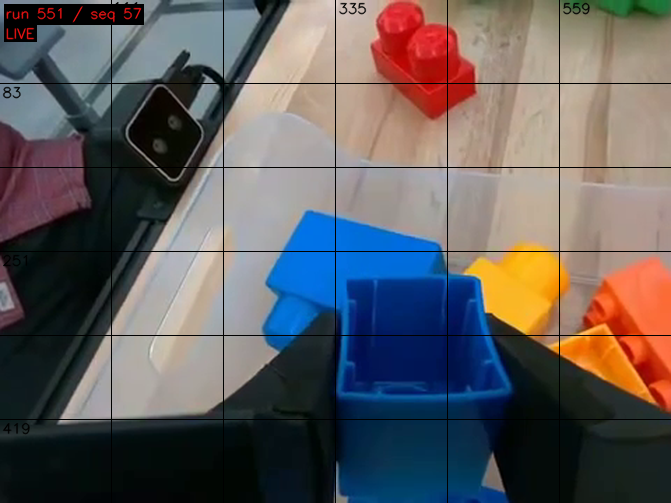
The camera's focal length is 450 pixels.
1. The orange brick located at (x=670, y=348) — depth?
About 5.0 inches
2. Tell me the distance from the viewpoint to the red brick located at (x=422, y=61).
About 9.1 inches
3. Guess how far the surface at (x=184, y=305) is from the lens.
About 9.5 inches
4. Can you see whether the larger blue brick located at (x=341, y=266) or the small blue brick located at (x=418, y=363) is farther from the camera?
The larger blue brick
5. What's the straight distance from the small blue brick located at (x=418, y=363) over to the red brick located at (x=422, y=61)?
About 7.1 inches
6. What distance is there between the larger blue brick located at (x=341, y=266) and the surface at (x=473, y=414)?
About 4.2 inches
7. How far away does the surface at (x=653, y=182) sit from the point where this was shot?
About 7.6 inches
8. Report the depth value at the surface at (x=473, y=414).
About 3.0 inches
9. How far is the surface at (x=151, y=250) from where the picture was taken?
About 10.6 inches
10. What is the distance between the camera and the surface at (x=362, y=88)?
About 11.1 inches
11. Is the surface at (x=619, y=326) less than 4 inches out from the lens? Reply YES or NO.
NO
